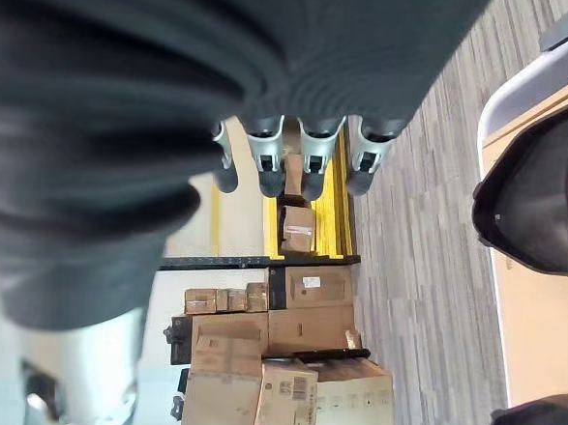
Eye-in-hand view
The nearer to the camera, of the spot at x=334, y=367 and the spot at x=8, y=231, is the spot at x=8, y=231.
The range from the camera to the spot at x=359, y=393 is 1295 millimeters.
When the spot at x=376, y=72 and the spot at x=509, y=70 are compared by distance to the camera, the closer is the spot at x=376, y=72.
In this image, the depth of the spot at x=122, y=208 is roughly 68 millimeters.
